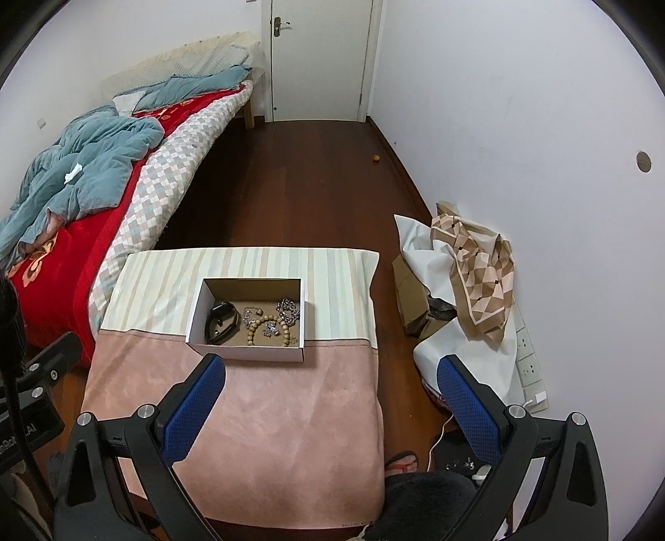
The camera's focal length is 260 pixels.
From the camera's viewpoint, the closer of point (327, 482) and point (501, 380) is point (327, 482).
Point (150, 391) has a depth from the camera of 343 mm.
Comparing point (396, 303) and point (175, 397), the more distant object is point (396, 303).
